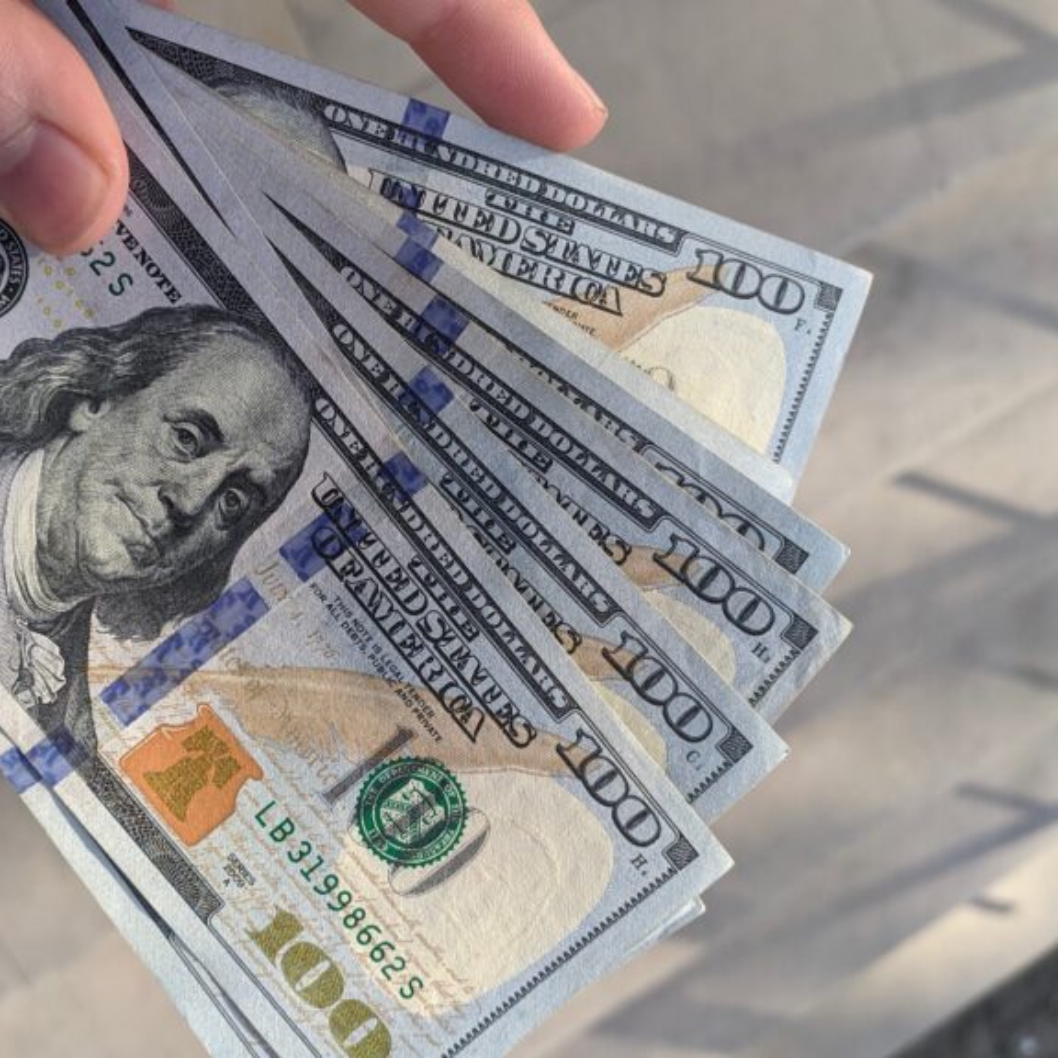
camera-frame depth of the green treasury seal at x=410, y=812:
7.5 inches.
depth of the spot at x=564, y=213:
8.0 inches.
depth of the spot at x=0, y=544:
7.2 inches.
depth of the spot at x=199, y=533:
7.3 inches.
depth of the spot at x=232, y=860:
7.5 inches.
